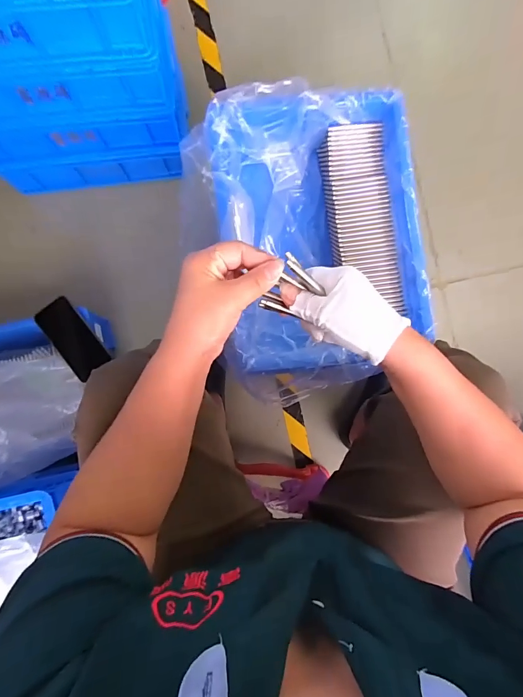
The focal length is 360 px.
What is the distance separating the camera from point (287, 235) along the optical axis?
662mm

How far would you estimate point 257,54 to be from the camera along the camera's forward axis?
1010mm

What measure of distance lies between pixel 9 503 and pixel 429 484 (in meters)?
0.558

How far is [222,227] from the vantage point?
56.1 cm

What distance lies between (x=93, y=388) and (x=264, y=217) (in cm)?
43.1

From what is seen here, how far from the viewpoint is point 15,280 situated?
803 millimetres

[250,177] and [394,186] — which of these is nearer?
[394,186]

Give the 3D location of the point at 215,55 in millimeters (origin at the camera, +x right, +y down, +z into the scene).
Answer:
(-103, -683, 915)

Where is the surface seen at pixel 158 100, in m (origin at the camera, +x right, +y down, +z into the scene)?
(-0.176, -0.426, 0.674)

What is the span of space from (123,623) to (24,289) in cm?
78.1

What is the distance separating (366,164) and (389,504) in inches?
21.22

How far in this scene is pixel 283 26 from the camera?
0.965 metres

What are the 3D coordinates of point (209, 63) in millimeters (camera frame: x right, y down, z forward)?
(-118, -668, 921)

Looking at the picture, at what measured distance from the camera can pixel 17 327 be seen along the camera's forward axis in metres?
0.779

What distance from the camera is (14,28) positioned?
53.7 centimetres

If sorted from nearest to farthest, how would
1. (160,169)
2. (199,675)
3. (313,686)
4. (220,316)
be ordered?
(199,675) → (313,686) → (220,316) → (160,169)

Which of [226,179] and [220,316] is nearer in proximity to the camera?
[220,316]

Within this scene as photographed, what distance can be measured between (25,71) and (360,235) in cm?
56.4

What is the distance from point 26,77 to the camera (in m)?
0.611

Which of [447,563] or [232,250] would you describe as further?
[447,563]

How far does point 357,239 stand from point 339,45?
652 millimetres

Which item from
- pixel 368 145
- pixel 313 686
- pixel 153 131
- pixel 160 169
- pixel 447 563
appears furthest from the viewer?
pixel 160 169

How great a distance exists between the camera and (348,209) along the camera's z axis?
616 mm
